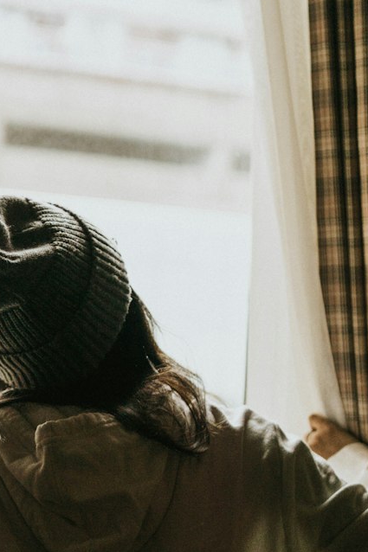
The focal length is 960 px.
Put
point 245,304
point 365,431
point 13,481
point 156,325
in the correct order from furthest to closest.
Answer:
point 245,304 → point 365,431 → point 156,325 → point 13,481

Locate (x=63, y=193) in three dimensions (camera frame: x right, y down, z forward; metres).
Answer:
(-0.21, -0.15, 1.70)

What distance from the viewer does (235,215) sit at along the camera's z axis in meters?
1.81

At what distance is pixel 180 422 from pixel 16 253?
10.4 inches

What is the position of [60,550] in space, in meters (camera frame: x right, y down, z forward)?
(-0.13, 0.30, 1.02)

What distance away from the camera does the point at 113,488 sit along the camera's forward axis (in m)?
1.04

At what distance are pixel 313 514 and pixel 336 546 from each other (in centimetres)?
5

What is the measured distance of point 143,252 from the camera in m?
1.76

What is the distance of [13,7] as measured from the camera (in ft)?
5.52

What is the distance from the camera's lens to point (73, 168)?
171cm

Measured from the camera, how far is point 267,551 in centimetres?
113

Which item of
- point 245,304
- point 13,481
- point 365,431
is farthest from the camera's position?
point 245,304

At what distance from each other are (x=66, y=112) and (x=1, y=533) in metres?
0.88

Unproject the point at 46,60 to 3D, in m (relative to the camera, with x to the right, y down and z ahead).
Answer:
(-0.24, -0.38, 1.70)

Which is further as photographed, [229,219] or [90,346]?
[229,219]

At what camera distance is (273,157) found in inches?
61.3

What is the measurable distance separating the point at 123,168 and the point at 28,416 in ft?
2.46

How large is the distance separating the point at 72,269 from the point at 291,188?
1.93 feet

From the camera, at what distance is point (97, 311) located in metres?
1.07

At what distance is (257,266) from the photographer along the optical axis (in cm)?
176

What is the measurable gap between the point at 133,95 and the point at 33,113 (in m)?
0.19

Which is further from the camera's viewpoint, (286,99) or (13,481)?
(286,99)

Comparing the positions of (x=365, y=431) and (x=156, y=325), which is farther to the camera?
(x=365, y=431)
